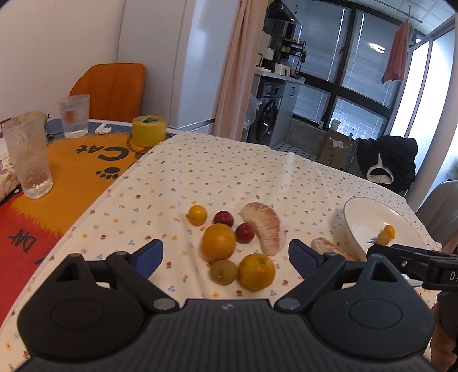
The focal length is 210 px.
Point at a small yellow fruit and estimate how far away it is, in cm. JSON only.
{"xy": [196, 215], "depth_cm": 26.6}
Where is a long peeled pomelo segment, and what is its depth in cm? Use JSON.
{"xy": [258, 215], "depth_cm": 29.2}
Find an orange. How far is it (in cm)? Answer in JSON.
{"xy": [256, 269], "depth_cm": 20.1}
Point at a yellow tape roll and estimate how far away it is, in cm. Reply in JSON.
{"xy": [148, 129], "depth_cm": 41.6}
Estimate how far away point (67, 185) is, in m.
0.280
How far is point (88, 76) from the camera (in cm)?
82.9
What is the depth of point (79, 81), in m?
0.812
